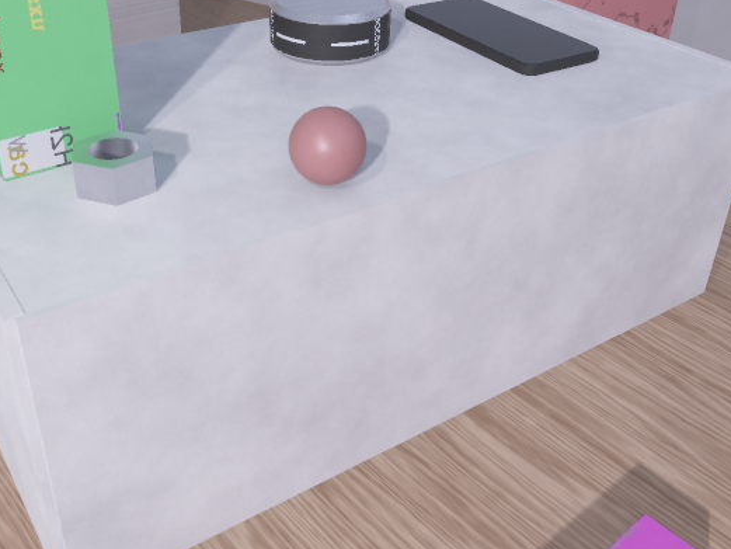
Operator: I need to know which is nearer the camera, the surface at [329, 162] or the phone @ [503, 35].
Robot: The surface at [329, 162].
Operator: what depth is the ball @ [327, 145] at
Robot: 41.0 centimeters.
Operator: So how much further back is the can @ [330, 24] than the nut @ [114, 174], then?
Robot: 15.2 centimeters.
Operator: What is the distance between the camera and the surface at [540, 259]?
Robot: 52.8 centimeters.
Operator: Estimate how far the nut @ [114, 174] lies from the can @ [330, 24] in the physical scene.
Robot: 21.5 centimeters.
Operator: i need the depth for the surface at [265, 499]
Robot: 48.5 centimeters.
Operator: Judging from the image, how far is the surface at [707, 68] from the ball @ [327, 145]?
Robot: 32.4 centimeters.
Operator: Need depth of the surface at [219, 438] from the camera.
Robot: 43.8 centimeters.
